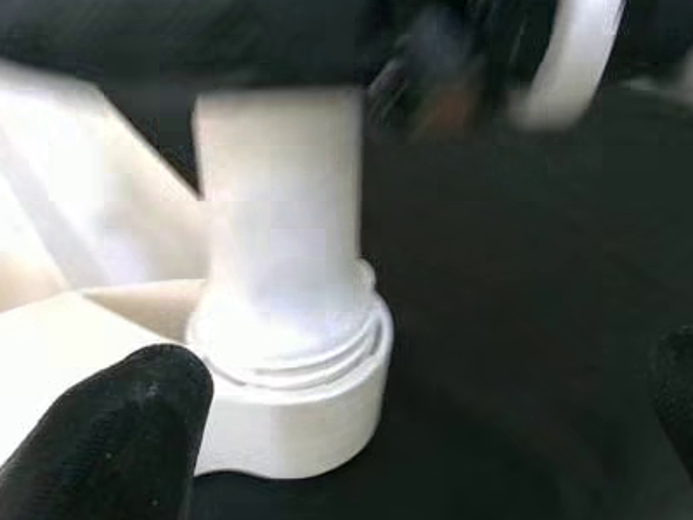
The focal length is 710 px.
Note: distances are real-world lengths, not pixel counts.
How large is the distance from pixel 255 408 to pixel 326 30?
114mm

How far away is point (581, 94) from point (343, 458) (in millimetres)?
138

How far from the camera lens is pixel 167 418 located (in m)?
0.09

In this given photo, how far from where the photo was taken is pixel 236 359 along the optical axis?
0.616 ft

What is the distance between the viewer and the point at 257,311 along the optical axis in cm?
18.4

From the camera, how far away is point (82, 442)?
0.07m

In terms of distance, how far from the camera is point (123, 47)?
0.10 meters

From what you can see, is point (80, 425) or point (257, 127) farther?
point (257, 127)

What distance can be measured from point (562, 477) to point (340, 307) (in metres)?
0.09

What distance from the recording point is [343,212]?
0.18 m

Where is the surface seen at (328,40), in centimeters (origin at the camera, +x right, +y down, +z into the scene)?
(-0.3, -3.2, 10.8)

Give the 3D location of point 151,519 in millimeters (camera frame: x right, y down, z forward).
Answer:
(-21, 28, 77)

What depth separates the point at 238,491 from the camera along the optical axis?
0.686 ft

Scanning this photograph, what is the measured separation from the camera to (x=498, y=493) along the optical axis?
213 millimetres

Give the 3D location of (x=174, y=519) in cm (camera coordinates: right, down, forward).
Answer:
(-2.0, 3.1, 8.5)

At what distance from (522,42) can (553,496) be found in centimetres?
15.3

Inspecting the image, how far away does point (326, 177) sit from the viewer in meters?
0.17

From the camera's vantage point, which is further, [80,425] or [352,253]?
[352,253]

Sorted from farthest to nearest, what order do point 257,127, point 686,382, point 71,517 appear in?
point 257,127 → point 686,382 → point 71,517

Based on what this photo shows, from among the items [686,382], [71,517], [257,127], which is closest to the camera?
[71,517]

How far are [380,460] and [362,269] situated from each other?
6.5cm

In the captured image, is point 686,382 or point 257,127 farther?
point 257,127

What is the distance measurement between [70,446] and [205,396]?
0.03 meters
